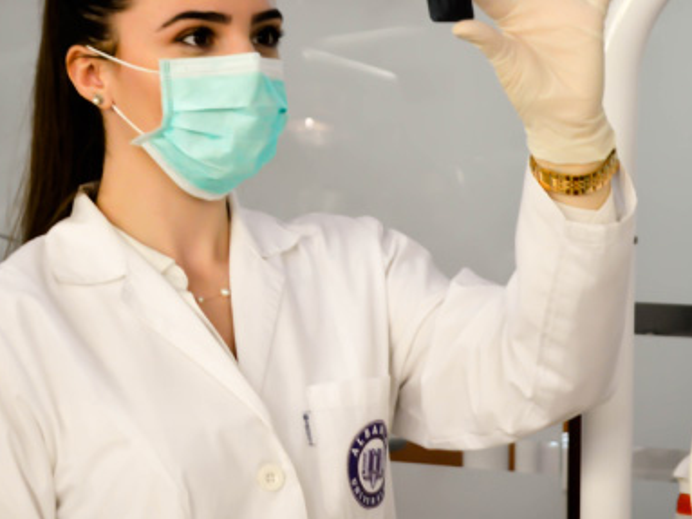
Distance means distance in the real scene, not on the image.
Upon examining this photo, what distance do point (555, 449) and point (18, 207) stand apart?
2.67 feet

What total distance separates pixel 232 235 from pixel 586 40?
19.0 inches

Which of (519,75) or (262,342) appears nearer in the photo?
(519,75)

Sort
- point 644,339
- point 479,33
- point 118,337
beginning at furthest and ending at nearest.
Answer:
point 644,339, point 118,337, point 479,33

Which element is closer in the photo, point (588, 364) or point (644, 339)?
point (588, 364)

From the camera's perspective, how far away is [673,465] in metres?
1.80

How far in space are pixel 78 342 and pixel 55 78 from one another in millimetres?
323

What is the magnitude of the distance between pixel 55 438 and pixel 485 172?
79cm

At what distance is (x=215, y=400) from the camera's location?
129 cm

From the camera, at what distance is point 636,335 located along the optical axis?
1.79m

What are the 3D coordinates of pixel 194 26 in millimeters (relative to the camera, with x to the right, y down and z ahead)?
(-154, -237, 1335)

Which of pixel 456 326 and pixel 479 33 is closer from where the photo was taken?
pixel 479 33

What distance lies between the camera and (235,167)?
53.2 inches

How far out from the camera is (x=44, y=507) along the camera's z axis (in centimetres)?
123

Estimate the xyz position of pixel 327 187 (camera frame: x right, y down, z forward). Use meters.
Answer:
(-0.03, -0.10, 1.88)

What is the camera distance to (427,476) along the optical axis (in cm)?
186

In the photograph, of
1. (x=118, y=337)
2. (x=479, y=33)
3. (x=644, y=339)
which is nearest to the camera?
(x=479, y=33)

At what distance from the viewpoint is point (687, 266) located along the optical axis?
1.77 meters

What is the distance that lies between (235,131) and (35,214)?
11.4 inches

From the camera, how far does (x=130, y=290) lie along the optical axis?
4.36 feet

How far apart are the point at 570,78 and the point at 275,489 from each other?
19.2 inches

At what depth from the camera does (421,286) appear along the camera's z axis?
145cm

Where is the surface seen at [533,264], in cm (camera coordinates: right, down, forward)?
(17, 0, 121)
